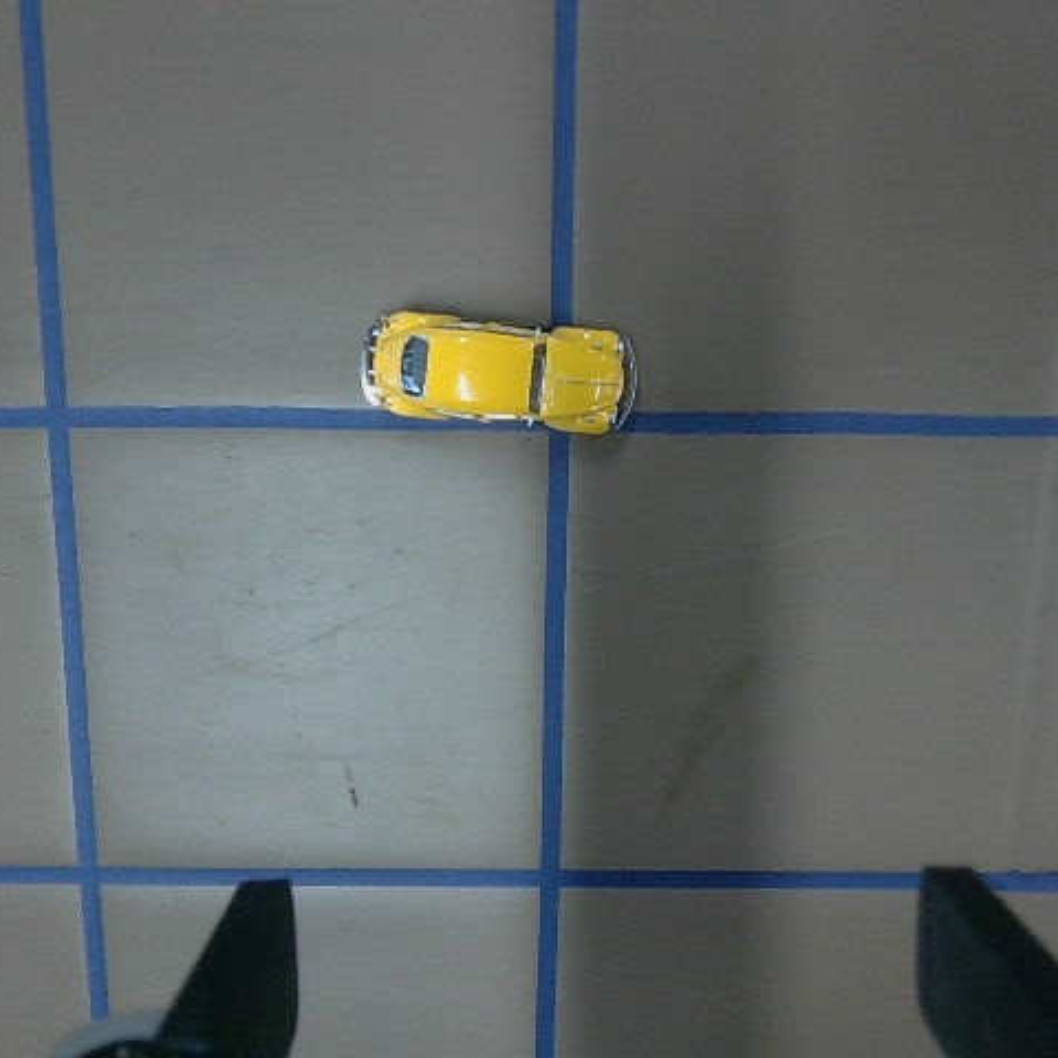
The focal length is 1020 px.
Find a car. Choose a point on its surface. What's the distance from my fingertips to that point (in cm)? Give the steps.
Where the fingertips would meet: at (598, 899), depth ≈ 16.0 cm
Car: at (433, 364), depth ≈ 44.8 cm
Forward = object depth − fingertip depth = 44.8 − 16.0 = 28.8 cm
Right of the fingertips ≈ -5.0 cm
Down from the fingertips ≈ -13.1 cm
Straight-line distance = √(forward² + right² + down²) = √(28.8² + (-5.0)² + (-13.1)²) = 32.0 cm
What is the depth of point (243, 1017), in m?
0.12
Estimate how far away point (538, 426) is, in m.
0.49
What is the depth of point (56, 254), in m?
0.47
